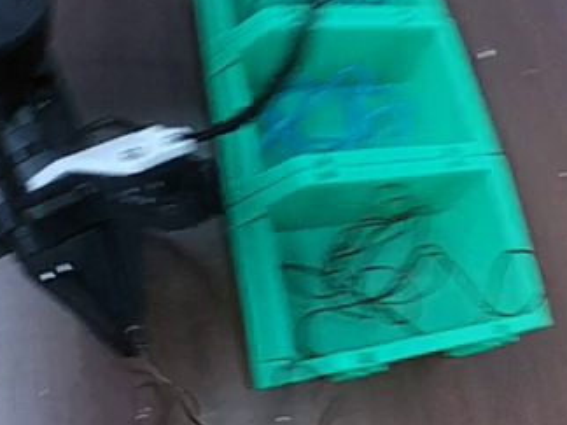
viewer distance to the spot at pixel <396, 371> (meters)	0.40
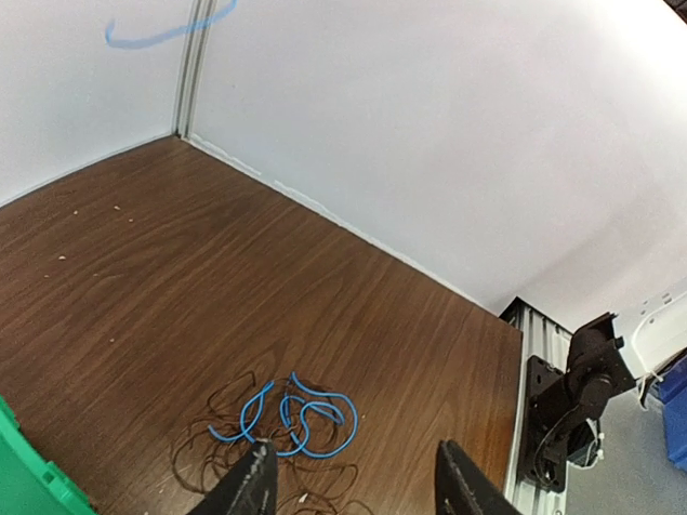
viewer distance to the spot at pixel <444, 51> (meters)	0.43
